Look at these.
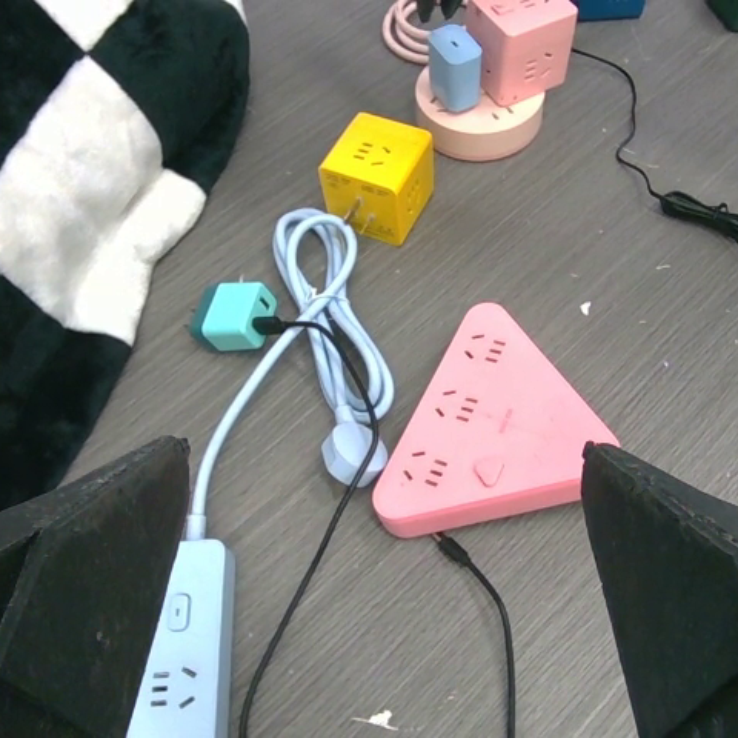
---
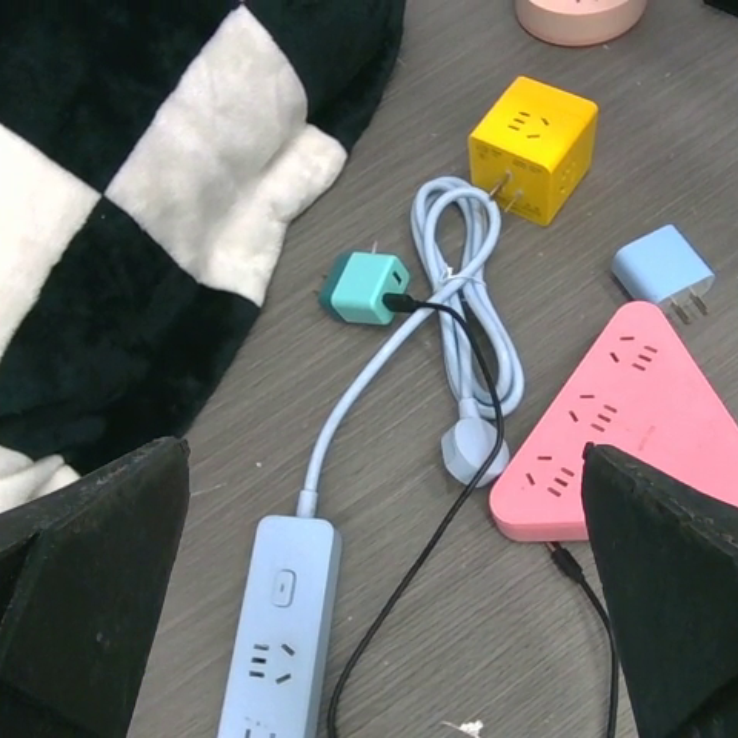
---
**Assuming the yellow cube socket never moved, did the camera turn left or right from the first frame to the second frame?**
left

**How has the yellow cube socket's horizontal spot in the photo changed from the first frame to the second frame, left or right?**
right

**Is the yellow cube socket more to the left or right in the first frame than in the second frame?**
left

